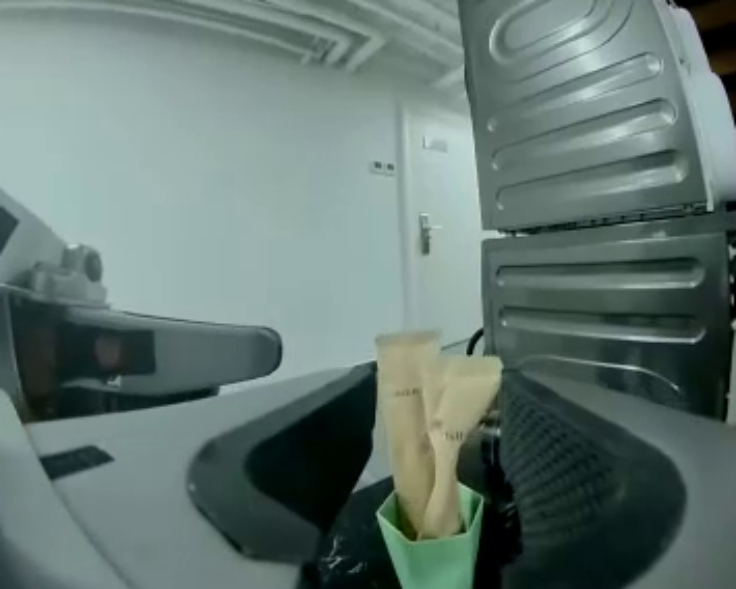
Prompt: Compute the depth of point <237, 210> in camera coordinates. Answer in meters. Digits only.
Response: 1.7

Prompt: How far is point <237, 210> located from point <299, 115>, in meters? Digits only.
Response: 0.7

Prompt: Looking at this photo, what's the depth of point <299, 115>, in meters? Digits only.
Response: 1.8

Prompt: Find the distance between point <229, 17> and the camera. Answer in meters. Digits only.
Response: 1.3

Prompt: From the viewpoint of this shot, is point <486, 301> under 0.5 metres away? Yes or no?
Response: No.

